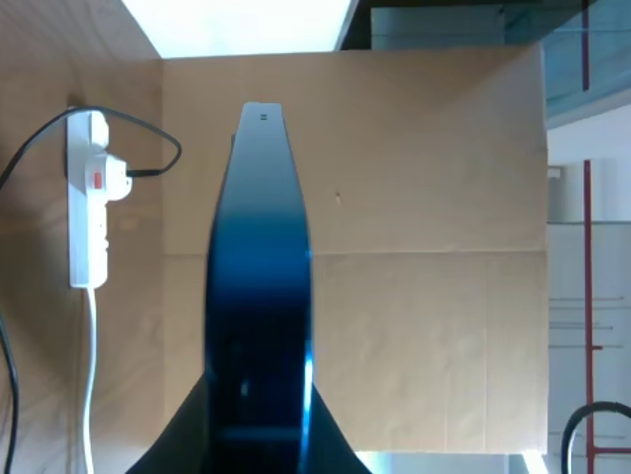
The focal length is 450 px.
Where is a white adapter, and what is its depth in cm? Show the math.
Position in the image: (99, 183)
Edge pixels: (99, 113), (99, 285)
Size in the image = 285 - 113 = 172 px
True size ≈ 20.3 cm
Distance = focal length * true size / size in the image = 450 * 20.3 / 172 = 53.1 cm
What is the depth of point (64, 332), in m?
0.51
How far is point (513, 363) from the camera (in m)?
0.90
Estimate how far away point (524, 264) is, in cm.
89.8
